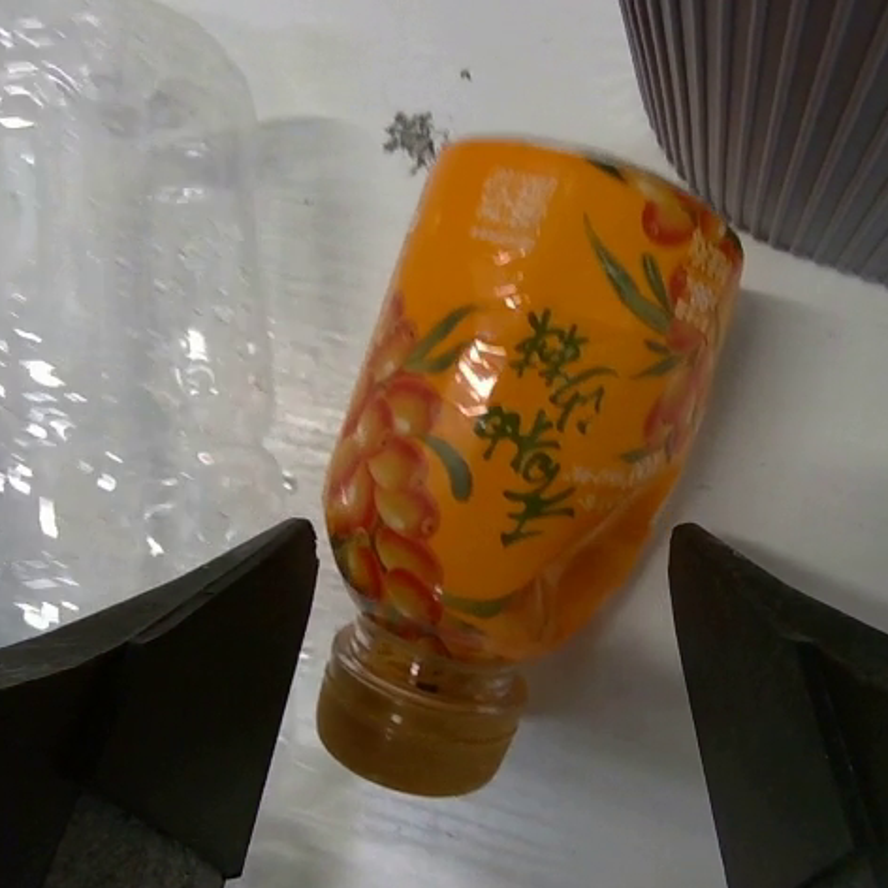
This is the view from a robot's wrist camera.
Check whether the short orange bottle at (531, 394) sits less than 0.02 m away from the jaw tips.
no
